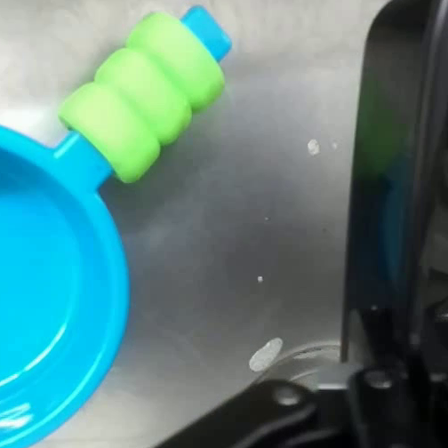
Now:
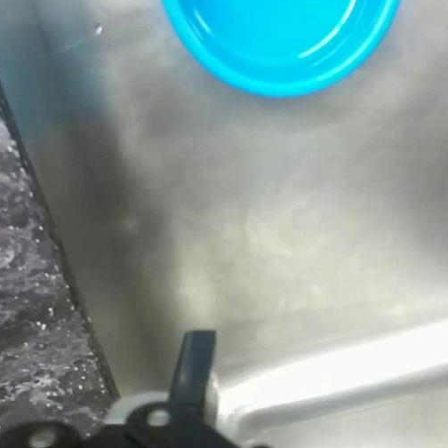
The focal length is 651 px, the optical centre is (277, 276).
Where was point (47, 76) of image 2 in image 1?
out of view
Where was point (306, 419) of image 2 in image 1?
out of view
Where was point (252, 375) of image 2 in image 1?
out of view
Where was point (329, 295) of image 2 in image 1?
out of view
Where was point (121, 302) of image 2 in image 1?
out of view
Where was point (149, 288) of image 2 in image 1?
out of view
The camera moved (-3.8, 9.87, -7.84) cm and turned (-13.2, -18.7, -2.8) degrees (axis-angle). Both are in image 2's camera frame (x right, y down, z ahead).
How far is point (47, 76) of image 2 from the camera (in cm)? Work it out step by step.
In image 1: out of view, so can't triangulate
Estimated depth ≈ 34.0 cm
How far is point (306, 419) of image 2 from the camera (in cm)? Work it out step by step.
In image 1: out of view, so can't triangulate
Estimated depth ≈ 43.4 cm
